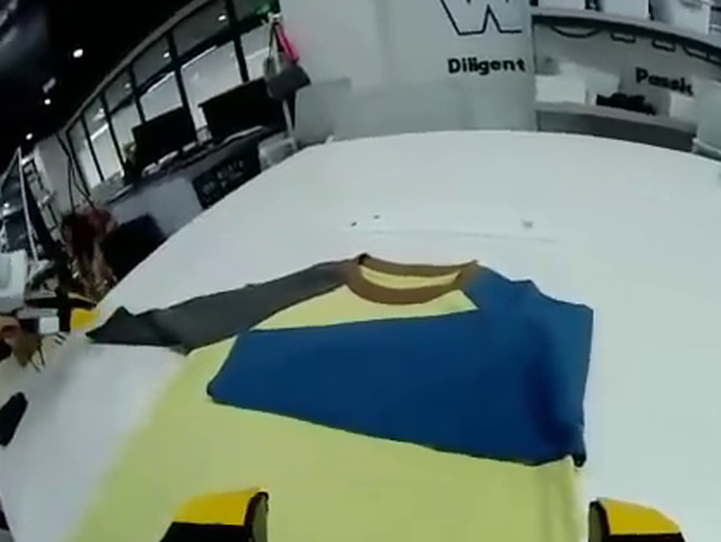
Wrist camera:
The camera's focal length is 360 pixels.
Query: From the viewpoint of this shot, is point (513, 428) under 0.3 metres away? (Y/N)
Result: Y
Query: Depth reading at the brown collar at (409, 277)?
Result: around 0.354 metres
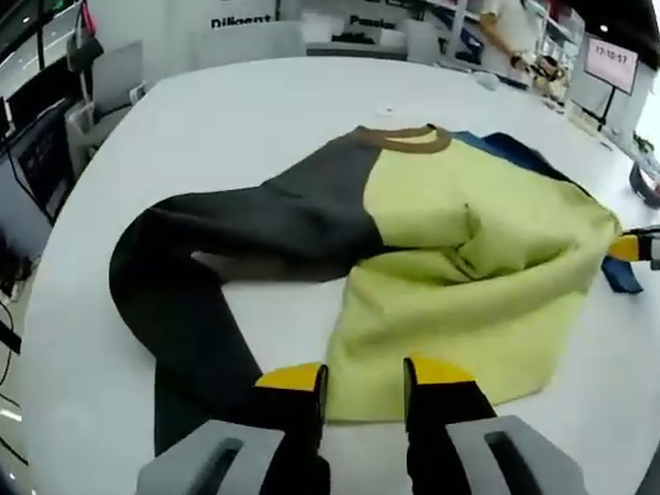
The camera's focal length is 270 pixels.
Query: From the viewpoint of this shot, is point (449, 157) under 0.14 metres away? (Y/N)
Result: N
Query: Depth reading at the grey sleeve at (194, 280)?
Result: around 0.149 metres
